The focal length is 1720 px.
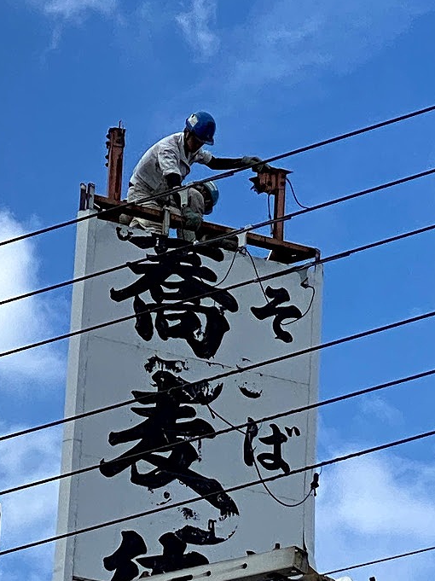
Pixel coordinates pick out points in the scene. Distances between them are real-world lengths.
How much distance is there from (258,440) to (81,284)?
221 cm

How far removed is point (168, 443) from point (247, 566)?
23.3 feet

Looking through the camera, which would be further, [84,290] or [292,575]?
[84,290]

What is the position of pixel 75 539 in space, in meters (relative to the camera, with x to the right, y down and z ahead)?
(-1.22, 2.14, 14.82)

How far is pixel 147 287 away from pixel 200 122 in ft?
6.06

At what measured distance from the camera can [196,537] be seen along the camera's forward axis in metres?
15.3

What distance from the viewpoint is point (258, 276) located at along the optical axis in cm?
1678

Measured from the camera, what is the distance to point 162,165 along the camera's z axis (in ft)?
55.0

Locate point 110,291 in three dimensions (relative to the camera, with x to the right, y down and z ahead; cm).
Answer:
(-100, 1, 1603)

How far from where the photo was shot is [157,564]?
15024mm

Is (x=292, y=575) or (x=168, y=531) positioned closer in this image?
(x=292, y=575)

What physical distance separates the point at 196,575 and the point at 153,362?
7409 millimetres

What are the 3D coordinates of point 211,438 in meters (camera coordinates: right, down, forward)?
(-0.05, 1.35, 15.77)

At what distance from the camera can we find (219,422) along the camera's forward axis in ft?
52.0

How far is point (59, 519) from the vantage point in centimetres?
1493

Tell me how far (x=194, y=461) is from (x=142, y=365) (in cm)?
100

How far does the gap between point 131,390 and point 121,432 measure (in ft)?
1.34

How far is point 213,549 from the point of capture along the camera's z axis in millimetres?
15354

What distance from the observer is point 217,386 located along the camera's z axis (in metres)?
16.0

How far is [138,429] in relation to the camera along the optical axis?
15515mm
